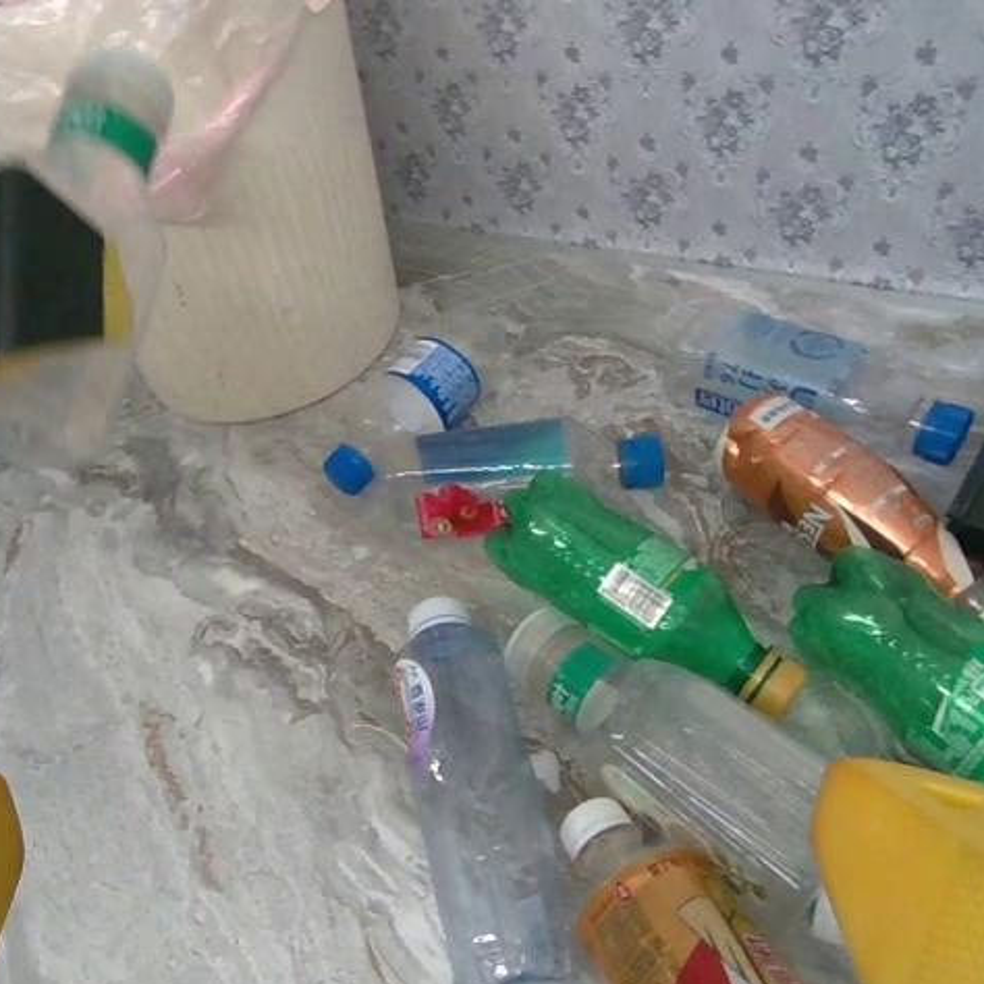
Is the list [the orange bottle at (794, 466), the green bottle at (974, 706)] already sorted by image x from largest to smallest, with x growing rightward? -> No.
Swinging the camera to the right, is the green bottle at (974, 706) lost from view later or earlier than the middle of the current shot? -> Later.
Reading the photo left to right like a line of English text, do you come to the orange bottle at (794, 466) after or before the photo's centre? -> After.
